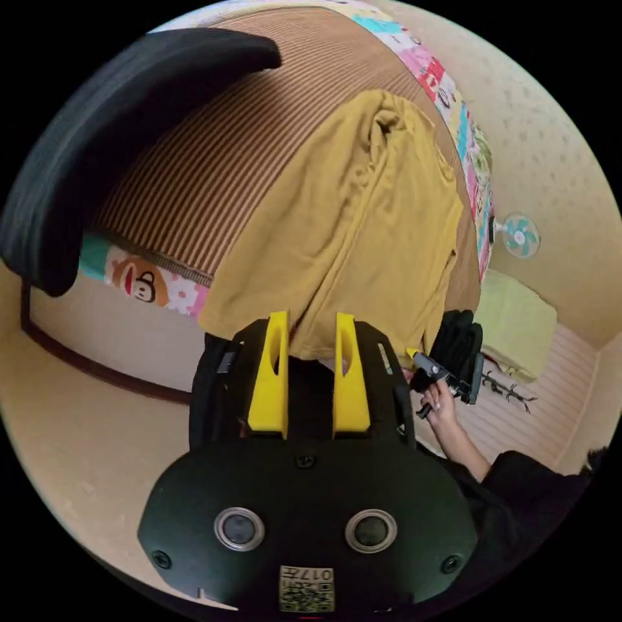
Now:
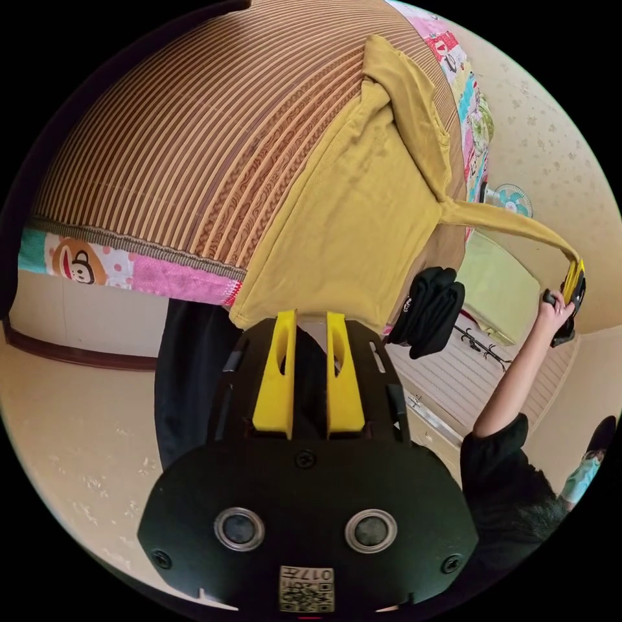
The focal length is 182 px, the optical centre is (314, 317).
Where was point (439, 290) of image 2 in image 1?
[458, 332]
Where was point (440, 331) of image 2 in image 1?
[461, 374]
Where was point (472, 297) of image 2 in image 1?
[490, 337]
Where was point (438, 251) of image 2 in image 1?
[456, 294]
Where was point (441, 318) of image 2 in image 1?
[461, 360]
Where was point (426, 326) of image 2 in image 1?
[446, 369]
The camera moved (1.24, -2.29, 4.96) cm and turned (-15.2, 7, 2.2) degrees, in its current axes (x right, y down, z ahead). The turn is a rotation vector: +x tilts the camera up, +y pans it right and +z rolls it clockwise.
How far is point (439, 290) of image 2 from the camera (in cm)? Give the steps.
In image 1: (458, 332)
Lens distortion: too large to triangulate
Depth: about 65.8 cm
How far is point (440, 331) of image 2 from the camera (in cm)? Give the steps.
In image 1: (461, 374)
Lens distortion: too large to triangulate
Depth: about 70.2 cm
